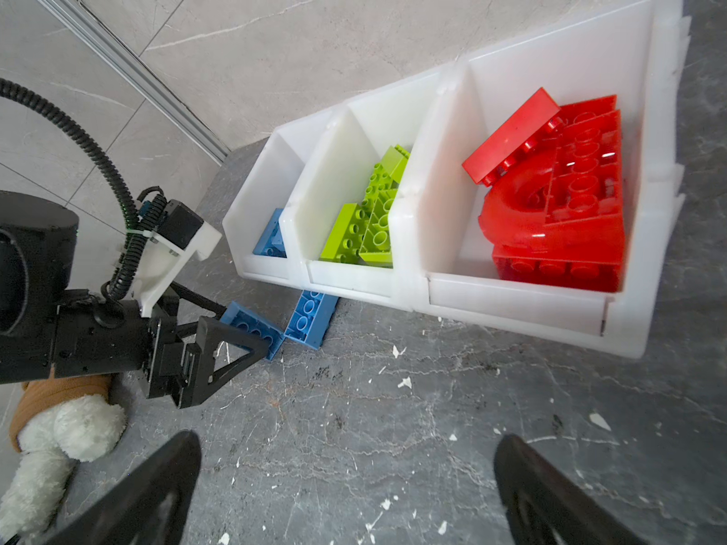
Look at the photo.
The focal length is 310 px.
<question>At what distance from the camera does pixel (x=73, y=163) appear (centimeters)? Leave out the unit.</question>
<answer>56.3</answer>
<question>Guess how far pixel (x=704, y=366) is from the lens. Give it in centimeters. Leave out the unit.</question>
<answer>15.7</answer>
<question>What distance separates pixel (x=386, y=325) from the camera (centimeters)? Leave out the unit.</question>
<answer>26.1</answer>
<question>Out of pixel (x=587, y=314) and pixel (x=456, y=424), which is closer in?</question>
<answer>pixel (x=587, y=314)</answer>
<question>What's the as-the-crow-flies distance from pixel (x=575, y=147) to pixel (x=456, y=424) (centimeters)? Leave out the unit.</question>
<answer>18.5</answer>
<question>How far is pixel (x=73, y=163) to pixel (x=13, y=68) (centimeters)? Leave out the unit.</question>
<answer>15.6</answer>
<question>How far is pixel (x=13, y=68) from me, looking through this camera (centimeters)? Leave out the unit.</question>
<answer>49.7</answer>
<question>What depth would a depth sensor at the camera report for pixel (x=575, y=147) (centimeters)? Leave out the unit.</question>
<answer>20.5</answer>
